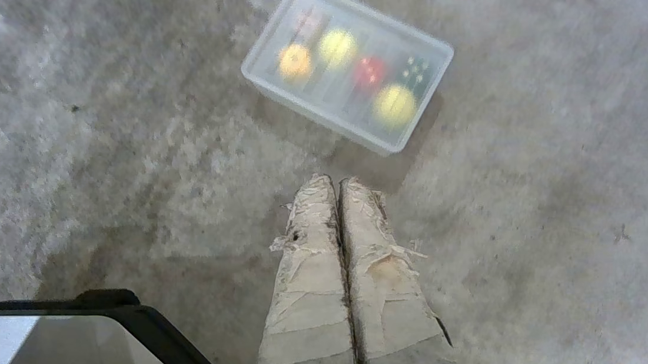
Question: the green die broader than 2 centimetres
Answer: Yes

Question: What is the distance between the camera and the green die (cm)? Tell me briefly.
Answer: Its depth is about 56.5 centimetres.

